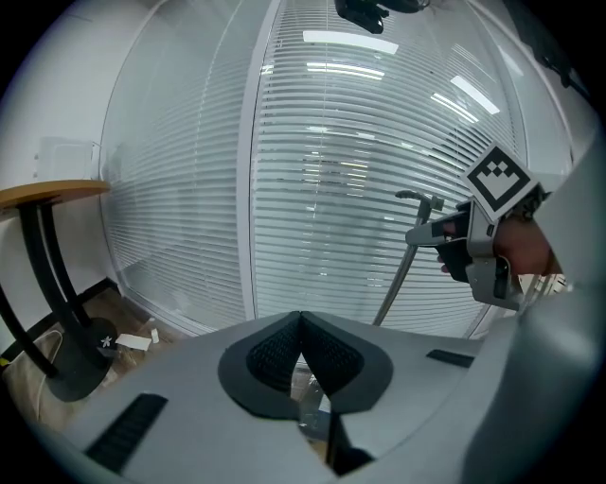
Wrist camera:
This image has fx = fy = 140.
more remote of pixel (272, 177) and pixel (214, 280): pixel (214, 280)
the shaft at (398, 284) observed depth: 23.2 centimetres
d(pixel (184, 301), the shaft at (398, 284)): 70.4 centimetres
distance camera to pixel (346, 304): 38.0 centimetres
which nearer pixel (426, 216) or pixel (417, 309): pixel (426, 216)
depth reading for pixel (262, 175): 30.1 centimetres
